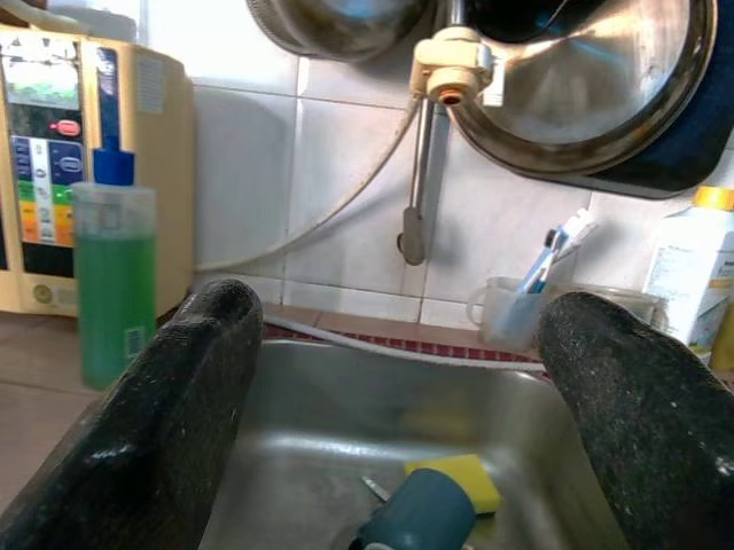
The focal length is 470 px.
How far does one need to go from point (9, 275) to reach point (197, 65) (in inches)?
12.53

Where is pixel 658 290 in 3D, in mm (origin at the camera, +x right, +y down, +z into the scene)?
(342, 23, 545)

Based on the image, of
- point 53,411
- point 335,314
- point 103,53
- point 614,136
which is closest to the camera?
point 53,411

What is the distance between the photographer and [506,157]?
540 mm

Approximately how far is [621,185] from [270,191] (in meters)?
0.44

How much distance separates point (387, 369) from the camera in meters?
0.56

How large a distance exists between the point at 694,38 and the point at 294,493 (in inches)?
24.85

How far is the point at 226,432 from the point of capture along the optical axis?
8.2 centimetres

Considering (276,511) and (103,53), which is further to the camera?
(276,511)

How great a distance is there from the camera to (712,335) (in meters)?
0.54

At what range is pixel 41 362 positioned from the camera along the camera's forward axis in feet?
1.38

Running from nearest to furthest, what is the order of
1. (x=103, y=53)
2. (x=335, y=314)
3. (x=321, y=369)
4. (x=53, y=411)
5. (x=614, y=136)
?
(x=53, y=411)
(x=103, y=53)
(x=614, y=136)
(x=321, y=369)
(x=335, y=314)

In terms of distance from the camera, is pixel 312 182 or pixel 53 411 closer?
pixel 53 411

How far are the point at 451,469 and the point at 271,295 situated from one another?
12.60 inches

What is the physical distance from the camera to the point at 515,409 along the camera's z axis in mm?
550

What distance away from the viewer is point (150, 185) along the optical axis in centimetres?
45.2

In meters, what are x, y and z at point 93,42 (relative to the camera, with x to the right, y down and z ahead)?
(-0.237, -0.196, 0.396)

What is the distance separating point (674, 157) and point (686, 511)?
0.58 m

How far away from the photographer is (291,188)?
1.969 feet

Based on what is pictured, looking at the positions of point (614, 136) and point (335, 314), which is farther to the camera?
point (335, 314)

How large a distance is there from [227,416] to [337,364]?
0.49m

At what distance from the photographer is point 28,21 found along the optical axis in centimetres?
41.6

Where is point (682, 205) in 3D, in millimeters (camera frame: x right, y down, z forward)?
(394, -82, 579)
